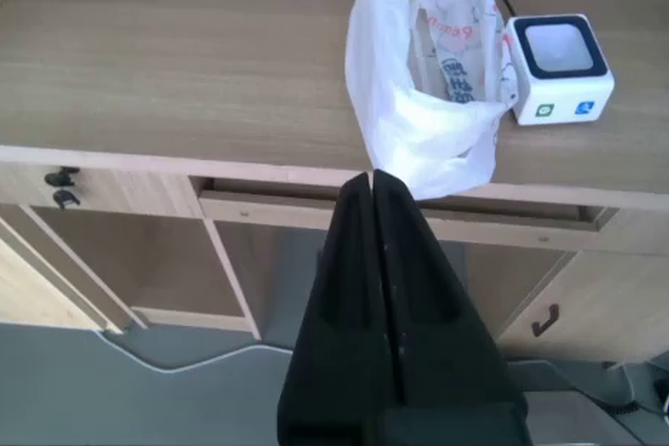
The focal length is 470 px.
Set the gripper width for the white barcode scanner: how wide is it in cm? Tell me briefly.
It measures about 9.9 cm.

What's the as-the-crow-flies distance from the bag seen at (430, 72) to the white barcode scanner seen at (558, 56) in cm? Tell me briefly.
I'd say 14.2 cm.

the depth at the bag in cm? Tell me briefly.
Maybe 57.7 cm.

